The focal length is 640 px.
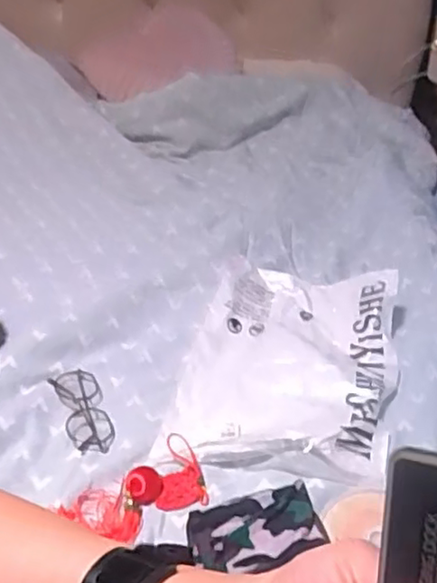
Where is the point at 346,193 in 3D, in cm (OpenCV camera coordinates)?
(25.1, -18.8, 126.8)

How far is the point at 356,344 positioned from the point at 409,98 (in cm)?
120.5

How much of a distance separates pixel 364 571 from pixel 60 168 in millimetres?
1275

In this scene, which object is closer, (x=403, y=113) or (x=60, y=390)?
(x=60, y=390)

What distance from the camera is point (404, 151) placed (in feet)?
4.77

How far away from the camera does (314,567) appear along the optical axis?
0.814 feet

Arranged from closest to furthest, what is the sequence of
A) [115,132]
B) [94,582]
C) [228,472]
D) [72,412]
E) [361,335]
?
[94,582] → [228,472] → [72,412] → [361,335] → [115,132]

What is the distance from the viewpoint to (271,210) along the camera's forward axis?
4.105 feet

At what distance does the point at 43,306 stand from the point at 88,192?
0.43m

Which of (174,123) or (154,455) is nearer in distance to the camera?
(154,455)

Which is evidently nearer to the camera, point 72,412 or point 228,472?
point 228,472

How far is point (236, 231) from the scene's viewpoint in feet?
3.81

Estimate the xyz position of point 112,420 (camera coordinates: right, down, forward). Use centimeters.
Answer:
(-12.7, 15.7, 77.9)

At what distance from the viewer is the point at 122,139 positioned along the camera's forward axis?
1442 millimetres

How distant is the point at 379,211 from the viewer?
1.21m

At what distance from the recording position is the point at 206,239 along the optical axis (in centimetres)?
116.2

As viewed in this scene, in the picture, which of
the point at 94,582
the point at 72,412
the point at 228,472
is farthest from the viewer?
the point at 72,412

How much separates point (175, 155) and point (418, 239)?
64.5 cm

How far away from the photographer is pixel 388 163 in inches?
51.06

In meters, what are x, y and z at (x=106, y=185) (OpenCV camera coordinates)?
(-0.217, -0.203, 1.343)

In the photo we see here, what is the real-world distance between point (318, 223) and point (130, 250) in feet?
1.13

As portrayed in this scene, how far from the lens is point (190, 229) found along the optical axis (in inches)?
46.98

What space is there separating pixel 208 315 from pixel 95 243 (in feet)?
1.10
